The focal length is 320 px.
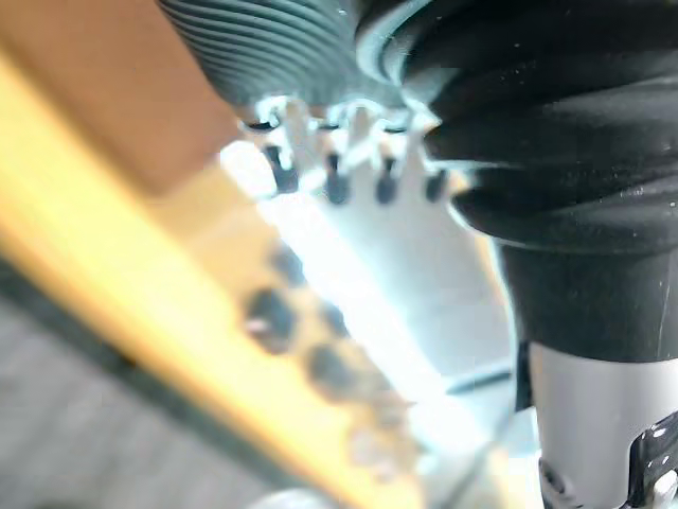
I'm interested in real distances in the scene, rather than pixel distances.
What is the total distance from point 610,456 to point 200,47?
18.1 cm

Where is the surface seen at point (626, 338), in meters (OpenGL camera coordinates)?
(0.068, -0.018, -0.081)

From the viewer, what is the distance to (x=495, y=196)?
7.2 centimetres

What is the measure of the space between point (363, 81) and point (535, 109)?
0.056 m

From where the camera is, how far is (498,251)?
0.254ft

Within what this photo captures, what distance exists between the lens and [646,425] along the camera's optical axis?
0.273 ft

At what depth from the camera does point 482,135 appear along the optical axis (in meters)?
0.067

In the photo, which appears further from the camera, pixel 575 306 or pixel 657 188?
pixel 575 306

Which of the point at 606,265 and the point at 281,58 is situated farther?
the point at 281,58

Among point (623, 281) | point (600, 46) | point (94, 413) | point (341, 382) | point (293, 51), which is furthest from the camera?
point (341, 382)

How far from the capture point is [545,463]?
101mm

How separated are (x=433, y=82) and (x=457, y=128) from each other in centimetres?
1.1

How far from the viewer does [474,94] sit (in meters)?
0.063

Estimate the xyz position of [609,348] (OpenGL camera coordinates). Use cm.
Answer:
(6.5, -2.1, -8.2)

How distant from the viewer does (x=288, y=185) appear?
0.174 metres

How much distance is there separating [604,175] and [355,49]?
5.3 cm

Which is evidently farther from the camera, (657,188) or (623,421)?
(623,421)

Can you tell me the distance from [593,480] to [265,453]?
2.688ft

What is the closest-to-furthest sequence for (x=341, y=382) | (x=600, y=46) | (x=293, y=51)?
1. (x=600, y=46)
2. (x=293, y=51)
3. (x=341, y=382)

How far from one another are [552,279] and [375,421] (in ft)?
2.893

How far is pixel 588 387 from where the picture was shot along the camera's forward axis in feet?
0.283

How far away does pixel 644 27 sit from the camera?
4.7cm

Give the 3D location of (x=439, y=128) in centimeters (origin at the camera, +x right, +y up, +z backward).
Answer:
(2.0, 3.1, -7.4)
